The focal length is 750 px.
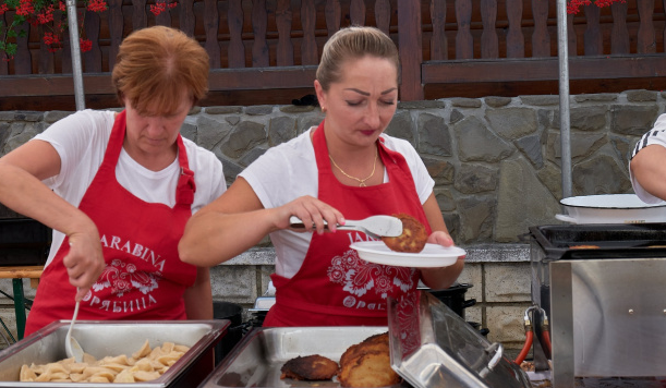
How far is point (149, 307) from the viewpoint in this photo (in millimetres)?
2167

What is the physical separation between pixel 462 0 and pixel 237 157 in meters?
2.01

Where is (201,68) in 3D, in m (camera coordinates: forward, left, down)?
(2.11, 0.37, -0.35)

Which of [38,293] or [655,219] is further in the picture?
[655,219]

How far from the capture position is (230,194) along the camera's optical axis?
2.10m

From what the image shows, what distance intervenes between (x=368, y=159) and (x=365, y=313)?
1.53ft

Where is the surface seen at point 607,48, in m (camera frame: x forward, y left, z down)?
(5.46, -1.99, -1.06)

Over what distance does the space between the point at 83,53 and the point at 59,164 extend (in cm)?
393

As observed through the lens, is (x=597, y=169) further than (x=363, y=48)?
Yes

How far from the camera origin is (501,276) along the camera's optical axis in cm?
509

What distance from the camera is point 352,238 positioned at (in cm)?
209

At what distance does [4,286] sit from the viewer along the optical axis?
5551 millimetres

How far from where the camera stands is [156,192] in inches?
87.6

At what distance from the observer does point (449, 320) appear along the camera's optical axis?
1695 mm

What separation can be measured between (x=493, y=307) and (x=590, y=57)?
190cm

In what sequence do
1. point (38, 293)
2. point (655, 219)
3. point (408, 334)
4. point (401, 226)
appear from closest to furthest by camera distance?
point (408, 334) → point (401, 226) → point (38, 293) → point (655, 219)

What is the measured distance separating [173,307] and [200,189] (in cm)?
37

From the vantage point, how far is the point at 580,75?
17.6ft

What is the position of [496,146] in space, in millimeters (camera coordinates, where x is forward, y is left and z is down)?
(5429, -1180, -342)

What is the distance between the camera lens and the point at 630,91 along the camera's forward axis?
211 inches

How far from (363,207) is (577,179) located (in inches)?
144

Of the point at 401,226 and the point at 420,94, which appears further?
the point at 420,94

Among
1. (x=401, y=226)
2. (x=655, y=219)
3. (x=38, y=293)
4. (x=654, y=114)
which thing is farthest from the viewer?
(x=654, y=114)
